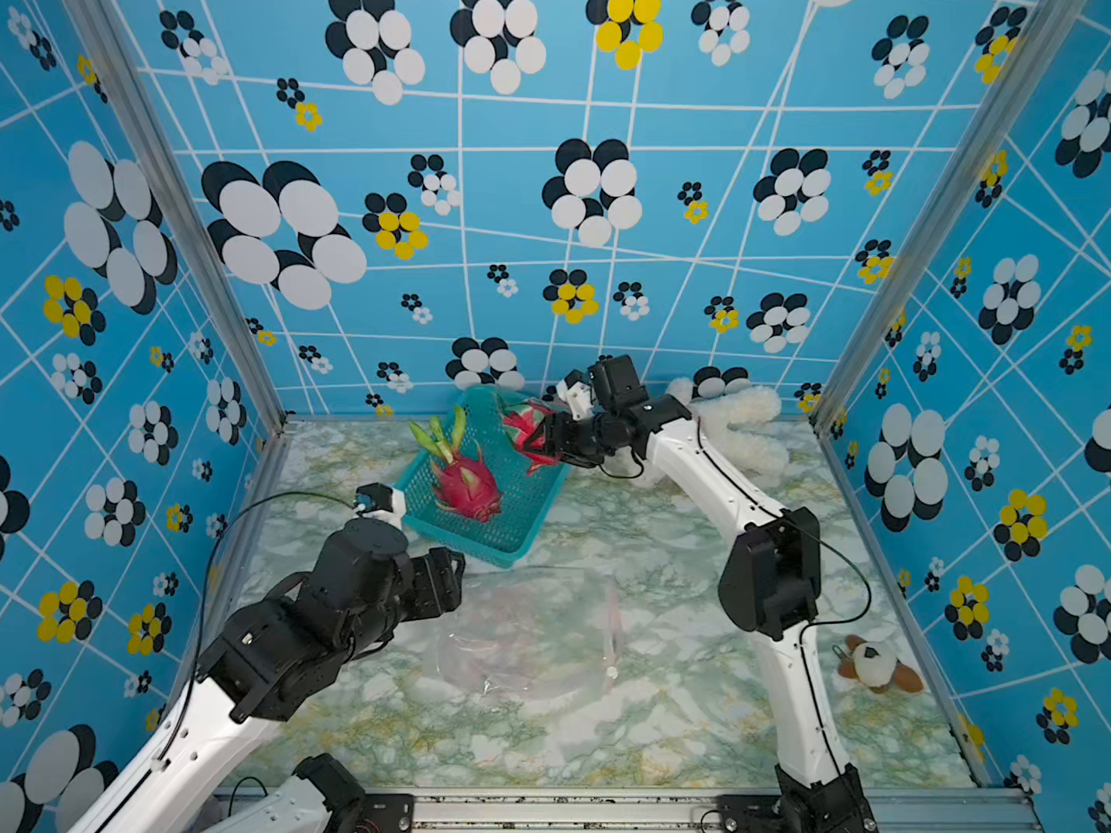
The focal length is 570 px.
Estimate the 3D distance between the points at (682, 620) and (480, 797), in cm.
41.0
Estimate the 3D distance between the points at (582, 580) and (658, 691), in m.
0.211
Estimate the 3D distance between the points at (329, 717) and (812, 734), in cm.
64.6
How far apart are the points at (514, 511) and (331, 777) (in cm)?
53.2
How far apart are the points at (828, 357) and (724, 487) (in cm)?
67.9
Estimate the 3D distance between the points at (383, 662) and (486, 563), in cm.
23.2
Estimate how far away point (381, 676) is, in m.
0.887
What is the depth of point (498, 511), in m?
1.039
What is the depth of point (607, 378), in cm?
79.0
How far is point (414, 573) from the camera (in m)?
0.581
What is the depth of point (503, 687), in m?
0.852
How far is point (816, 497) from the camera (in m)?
1.102
